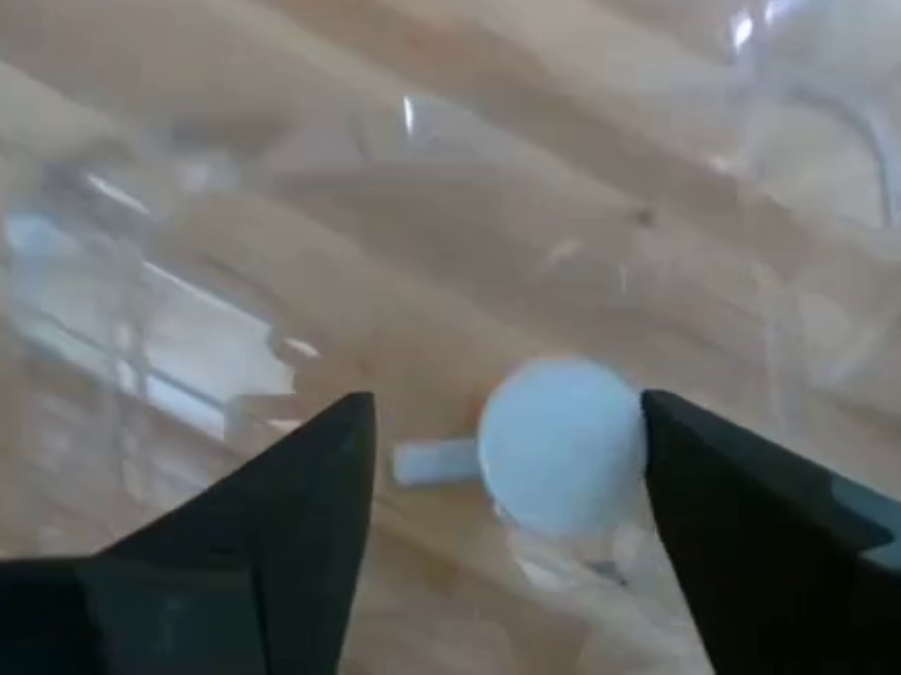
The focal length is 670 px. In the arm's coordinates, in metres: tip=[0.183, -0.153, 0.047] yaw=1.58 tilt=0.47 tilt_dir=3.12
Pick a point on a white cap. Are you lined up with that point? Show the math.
White cap: pixel (562, 450)
Going straight down, the gripper lands at: (518, 414)
Error right in the picture ~ 0.006 m
Error up in the picture ~ -0.005 m
Picture right, in the arm's axes = (cos(yaw), sin(yaw)) = (cos(1.58), sin(1.58)) = (-0.009, 1.000)
Picture up, in the arm's axes = (-sin(yaw), cos(yaw)) = (-1.000, -0.009)
Move = error right * picture right + error up * picture up = 0.006 * (-0.009, 1.000) + (-0.005) * (-1.000, -0.009) = (0.005, 0.006) m
Goal = tip + move = (0.183, -0.153) + (0.005, 0.006) = (0.188, -0.147) m
Length of the move = sqrt(0.005**2 + 0.006**2) = 0.008 m
Lined up (within 0.02 m)? 0.008 < 0.02, so yes
